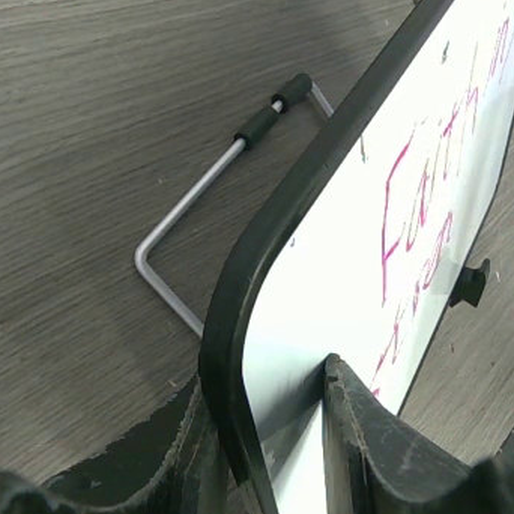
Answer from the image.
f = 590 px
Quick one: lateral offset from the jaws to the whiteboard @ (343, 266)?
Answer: right by 0.6 inches
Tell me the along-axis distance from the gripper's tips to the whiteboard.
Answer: 0.4 inches
